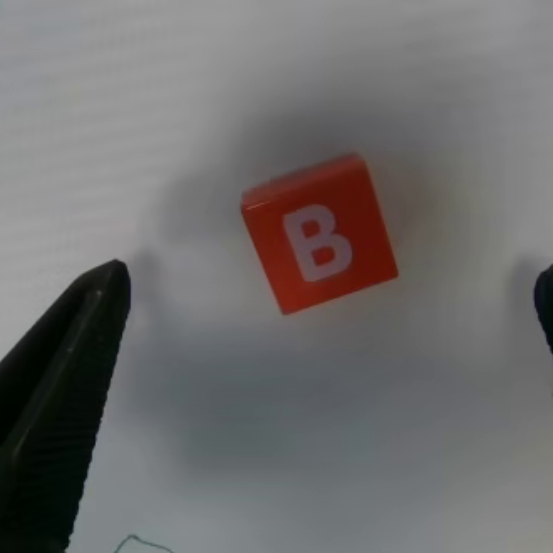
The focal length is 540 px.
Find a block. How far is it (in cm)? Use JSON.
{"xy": [314, 217], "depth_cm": 12.1}
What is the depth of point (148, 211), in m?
0.14
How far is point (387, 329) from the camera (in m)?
0.15
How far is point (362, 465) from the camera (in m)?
0.17
